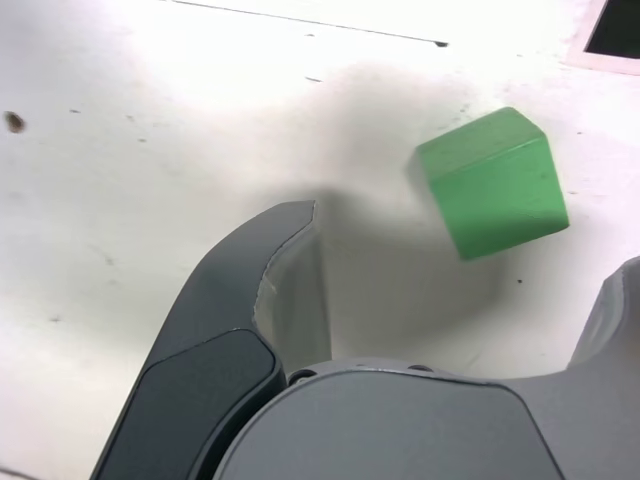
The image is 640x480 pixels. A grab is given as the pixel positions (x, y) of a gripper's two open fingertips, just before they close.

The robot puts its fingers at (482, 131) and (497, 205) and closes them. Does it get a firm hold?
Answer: No

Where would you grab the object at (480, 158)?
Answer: [[410, 202], [560, 141]]

